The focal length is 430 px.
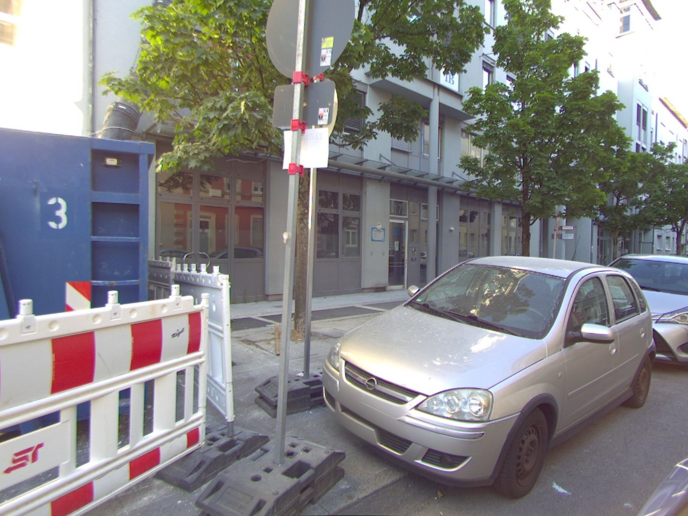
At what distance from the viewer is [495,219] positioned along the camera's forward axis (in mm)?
18286

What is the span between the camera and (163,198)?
9.10 metres

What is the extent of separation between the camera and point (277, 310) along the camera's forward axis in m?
9.16

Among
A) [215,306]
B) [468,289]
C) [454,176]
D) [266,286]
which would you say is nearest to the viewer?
[468,289]

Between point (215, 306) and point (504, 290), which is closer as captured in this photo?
point (504, 290)

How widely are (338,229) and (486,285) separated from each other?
8972mm

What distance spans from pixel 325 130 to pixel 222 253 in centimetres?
819

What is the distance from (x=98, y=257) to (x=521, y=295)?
331 cm

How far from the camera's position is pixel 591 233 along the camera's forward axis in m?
27.0

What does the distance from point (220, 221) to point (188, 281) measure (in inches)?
449

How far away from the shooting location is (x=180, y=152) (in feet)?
17.4

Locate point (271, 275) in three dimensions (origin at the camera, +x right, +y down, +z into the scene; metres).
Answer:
(-1.81, 0.42, 10.81)

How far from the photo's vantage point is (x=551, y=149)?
38.5 feet

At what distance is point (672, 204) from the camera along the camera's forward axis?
24958 millimetres

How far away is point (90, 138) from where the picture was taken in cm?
790

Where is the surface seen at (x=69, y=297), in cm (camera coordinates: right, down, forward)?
(-186, 25, 291)

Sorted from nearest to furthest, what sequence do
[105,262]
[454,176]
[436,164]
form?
[105,262] → [436,164] → [454,176]

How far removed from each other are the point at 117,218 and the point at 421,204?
598 inches

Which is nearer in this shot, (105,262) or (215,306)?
(105,262)

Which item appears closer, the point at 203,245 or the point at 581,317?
the point at 581,317

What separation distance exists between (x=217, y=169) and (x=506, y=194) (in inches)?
301

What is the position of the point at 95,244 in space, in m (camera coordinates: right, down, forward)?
(-1.80, -0.09, 3.11)

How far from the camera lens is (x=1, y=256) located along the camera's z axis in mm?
2741
